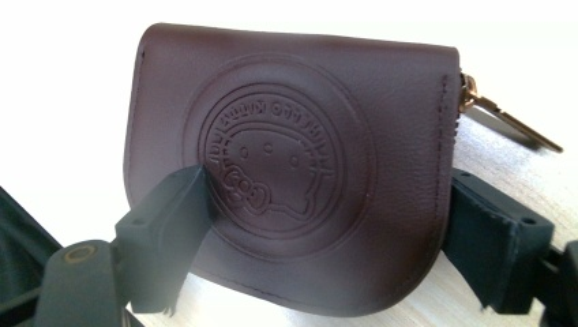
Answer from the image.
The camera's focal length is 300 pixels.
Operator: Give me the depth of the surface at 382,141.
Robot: approximately 8.0 cm
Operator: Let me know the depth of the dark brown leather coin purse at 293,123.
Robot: approximately 8.4 cm
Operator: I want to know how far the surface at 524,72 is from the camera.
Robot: approximately 8.8 cm
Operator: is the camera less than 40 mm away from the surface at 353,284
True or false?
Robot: false
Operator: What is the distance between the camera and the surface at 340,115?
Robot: approximately 8.1 cm
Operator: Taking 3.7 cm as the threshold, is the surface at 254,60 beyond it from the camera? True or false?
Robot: true
